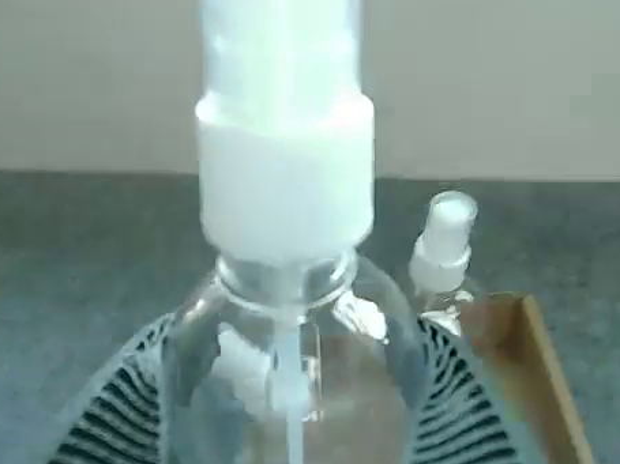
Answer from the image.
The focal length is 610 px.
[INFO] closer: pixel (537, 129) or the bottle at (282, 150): The bottle at (282, 150)
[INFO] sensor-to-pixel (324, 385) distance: 0.10 m
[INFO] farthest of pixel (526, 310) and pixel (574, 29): Pixel (574, 29)
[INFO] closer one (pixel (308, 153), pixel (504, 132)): Pixel (308, 153)
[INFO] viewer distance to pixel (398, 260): 0.43 m
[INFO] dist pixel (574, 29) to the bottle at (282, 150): 0.37 m
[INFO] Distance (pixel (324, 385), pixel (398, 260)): 0.34 m
